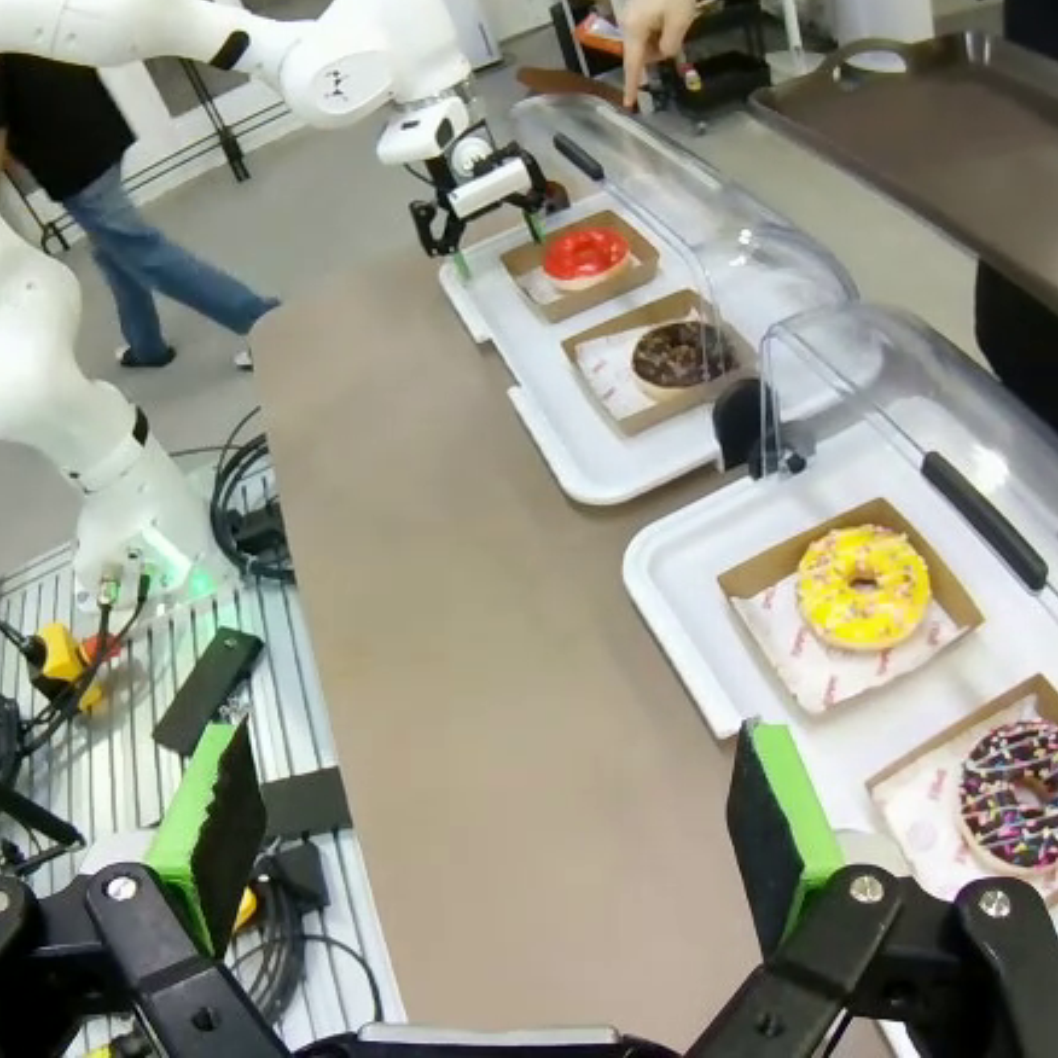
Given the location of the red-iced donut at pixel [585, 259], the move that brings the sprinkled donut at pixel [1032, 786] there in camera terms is 7.5 inches to the left, 16.4 inches up and 19.4 inches forward.
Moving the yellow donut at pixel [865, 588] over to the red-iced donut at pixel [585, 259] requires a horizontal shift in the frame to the left.
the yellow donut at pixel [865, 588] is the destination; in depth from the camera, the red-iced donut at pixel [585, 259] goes closer
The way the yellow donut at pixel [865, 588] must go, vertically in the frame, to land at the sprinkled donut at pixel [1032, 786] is down.
